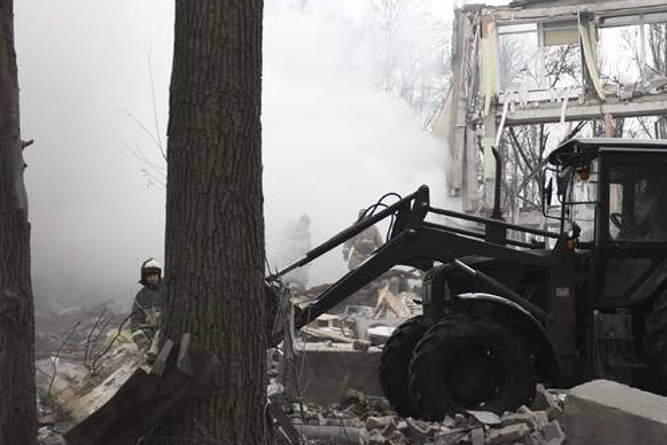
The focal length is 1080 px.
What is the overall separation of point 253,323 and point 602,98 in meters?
18.4

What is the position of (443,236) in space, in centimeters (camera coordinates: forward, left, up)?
(840, -86, -10)

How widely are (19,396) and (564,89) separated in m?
18.8

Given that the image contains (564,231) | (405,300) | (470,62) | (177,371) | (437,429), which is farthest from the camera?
(470,62)

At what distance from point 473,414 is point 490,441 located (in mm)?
479

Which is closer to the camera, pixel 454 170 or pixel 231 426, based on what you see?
pixel 231 426

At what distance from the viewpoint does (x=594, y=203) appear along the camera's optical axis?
27.8 feet

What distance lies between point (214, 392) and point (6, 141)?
71.7 inches

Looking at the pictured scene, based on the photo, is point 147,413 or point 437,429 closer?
point 147,413

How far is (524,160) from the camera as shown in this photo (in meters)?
24.8

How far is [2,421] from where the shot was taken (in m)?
6.03

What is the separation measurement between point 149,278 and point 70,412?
14.2 feet

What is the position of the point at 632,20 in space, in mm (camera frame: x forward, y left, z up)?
(23708, -6759, 4537)

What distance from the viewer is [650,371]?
8188 mm

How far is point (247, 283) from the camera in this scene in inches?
227

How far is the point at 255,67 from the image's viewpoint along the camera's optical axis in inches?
230

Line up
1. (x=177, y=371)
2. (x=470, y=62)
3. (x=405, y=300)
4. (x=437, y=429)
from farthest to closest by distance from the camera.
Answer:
1. (x=470, y=62)
2. (x=405, y=300)
3. (x=437, y=429)
4. (x=177, y=371)

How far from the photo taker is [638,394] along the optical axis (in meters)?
6.97

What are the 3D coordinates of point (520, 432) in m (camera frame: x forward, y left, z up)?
(7.06, -1.21, -1.34)

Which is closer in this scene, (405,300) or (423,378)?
(423,378)

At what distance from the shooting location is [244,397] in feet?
18.7

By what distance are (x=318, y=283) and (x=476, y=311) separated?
14.1 meters

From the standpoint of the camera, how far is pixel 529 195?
28733 mm
